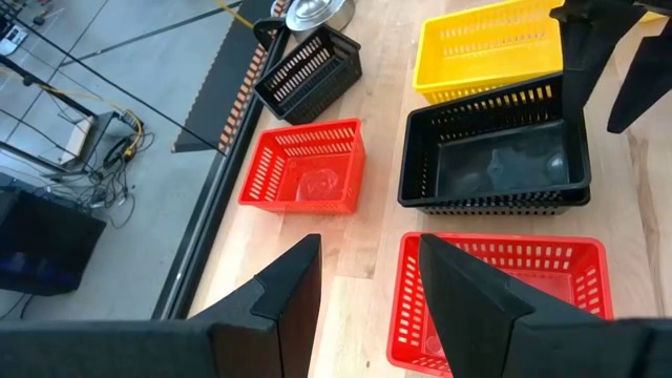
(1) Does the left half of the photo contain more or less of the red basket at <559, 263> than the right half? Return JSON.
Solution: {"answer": "less"}
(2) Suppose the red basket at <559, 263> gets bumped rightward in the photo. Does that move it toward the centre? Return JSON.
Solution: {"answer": "no"}
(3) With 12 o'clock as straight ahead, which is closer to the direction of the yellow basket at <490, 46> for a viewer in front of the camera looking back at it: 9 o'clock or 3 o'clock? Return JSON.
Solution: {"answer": "9 o'clock"}
